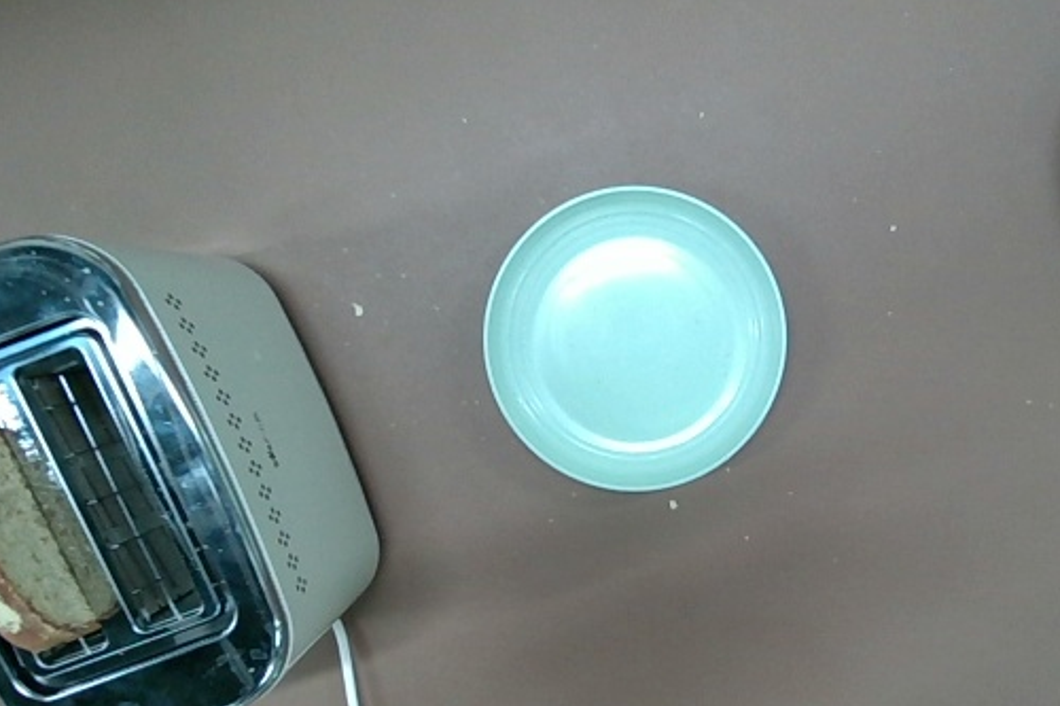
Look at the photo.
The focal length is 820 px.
Operator: How wide is the blue plate at (634, 308), so I know how far to open the claw?
(A) 7 cm
(B) 20 cm
(C) 11 cm
(D) 4 cm
Robot: B
Operator: From where this photo was taken, how far away is the toaster at (145, 376)?
(A) 62 cm
(B) 38 cm
(C) 103 cm
(D) 169 cm
Robot: B
